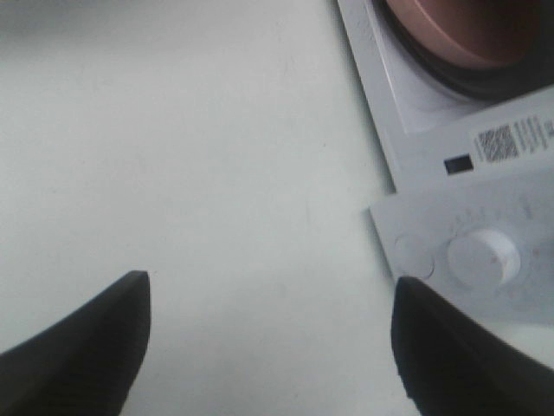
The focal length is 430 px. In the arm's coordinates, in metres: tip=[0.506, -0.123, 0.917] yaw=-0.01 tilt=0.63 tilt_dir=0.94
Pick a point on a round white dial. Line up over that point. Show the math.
Round white dial: pixel (482, 257)
Going straight down, the gripper lands at: (166, 275)
Gap right in the picture ≈ 0.175 m
Gap up in the picture ≈ 0.012 m
Picture right, in the arm's axes = (cos(yaw), sin(yaw)) = (cos(-0.01), sin(-0.01)) = (1.000, -0.010)
Picture up, in the arm's axes = (-sin(yaw), cos(yaw)) = (0.010, 1.000)
Move = gap right × picture right + gap up × picture up = 0.175 × (1.000, -0.010) + 0.012 × (0.010, 1.000) = (0.175, 0.010) m
Target = tip + move = (0.506, -0.123) + (0.175, 0.010) = (0.681, -0.113) m
Length of the move = √(0.175² + 0.010²) = 0.175 m
Lined up before the move (within 0.02 m)? 0.175 ≥ 0.02, so no
